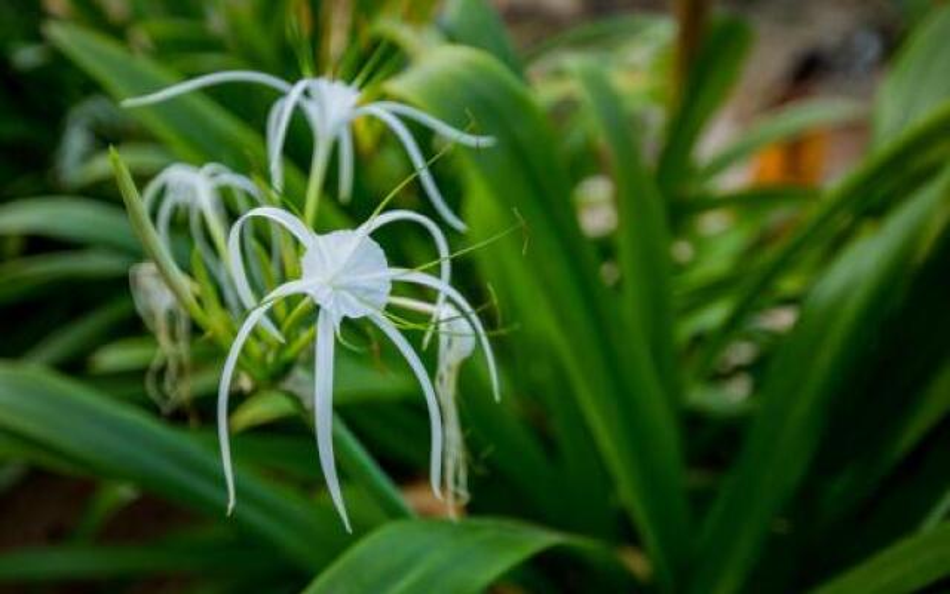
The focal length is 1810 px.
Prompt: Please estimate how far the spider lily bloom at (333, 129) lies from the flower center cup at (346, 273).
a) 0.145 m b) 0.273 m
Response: a) 0.145 m

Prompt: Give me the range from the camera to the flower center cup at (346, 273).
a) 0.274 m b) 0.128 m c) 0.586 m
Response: c) 0.586 m

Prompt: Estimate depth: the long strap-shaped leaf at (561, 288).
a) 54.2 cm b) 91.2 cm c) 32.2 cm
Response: b) 91.2 cm

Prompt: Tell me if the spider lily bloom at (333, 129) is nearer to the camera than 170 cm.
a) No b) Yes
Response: b) Yes

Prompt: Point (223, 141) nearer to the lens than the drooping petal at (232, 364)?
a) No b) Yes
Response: a) No

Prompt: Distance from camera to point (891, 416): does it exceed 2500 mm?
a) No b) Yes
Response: a) No

